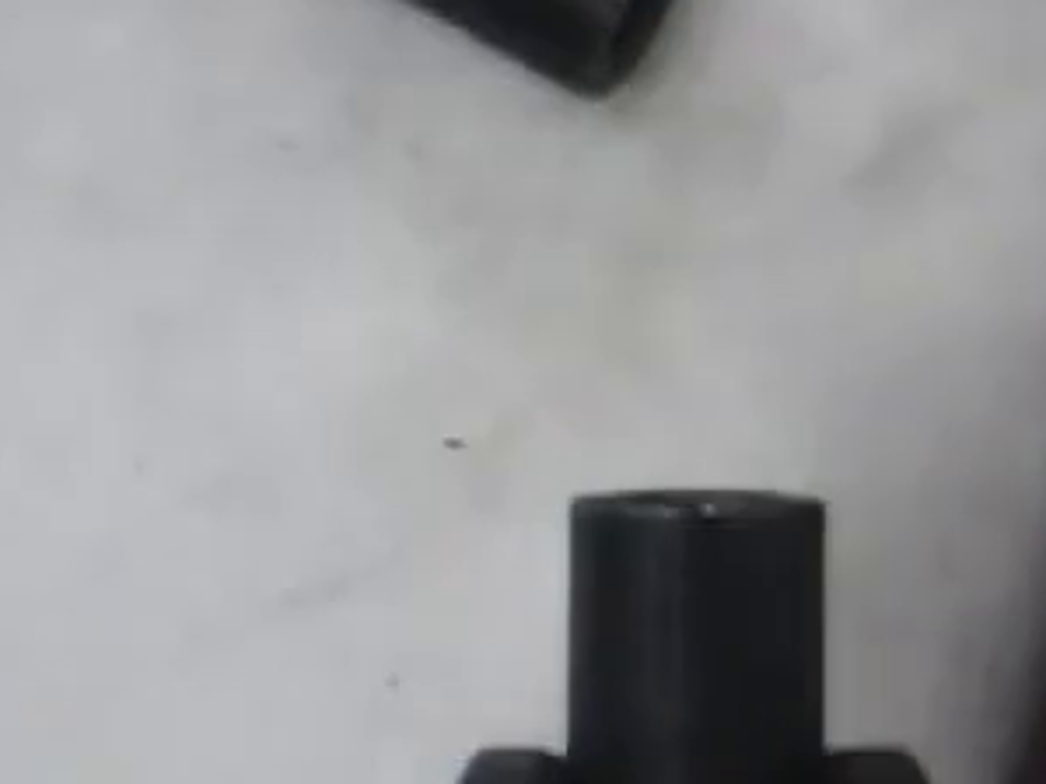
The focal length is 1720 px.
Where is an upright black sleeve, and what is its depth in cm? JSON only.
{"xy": [694, 687], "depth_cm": 11.1}
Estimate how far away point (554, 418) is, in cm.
14.6
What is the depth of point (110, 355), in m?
0.149
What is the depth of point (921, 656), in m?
0.145
